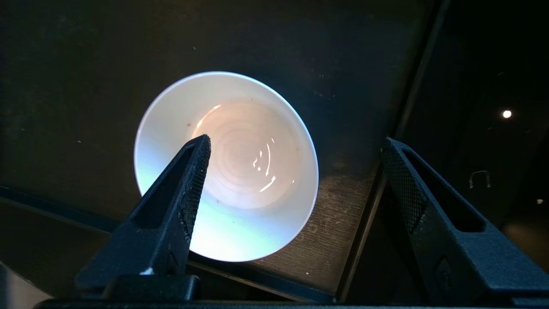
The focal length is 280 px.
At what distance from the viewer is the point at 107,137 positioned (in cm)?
24.3

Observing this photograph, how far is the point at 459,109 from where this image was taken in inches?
7.36

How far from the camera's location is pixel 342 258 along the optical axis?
0.221 meters

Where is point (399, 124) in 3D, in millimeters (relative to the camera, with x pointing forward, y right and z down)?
(189, 85, -22)

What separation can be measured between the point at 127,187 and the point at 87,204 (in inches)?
2.02

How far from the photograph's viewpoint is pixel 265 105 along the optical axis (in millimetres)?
197

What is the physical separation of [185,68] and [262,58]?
6.1 centimetres

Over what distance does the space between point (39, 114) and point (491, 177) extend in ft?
1.240

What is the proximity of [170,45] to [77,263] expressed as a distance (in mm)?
233

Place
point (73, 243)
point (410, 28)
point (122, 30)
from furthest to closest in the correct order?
point (73, 243), point (122, 30), point (410, 28)

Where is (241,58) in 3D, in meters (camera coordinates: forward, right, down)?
(0.203, -0.025, -0.072)

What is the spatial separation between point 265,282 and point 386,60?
0.196 m

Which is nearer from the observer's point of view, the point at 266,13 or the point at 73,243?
the point at 266,13

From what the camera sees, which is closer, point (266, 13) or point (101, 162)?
point (266, 13)

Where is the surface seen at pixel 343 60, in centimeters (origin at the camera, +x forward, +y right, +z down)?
(18.9, 4.6, -6.6)

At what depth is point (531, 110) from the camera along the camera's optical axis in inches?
7.02

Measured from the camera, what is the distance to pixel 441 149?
0.194 m

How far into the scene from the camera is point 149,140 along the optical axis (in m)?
0.193

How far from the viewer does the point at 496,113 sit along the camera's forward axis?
18.3 centimetres

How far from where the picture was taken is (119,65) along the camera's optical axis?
0.225 meters

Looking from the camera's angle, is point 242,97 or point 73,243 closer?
point 242,97

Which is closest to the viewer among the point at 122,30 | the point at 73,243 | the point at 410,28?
the point at 410,28

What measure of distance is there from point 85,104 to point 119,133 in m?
0.041
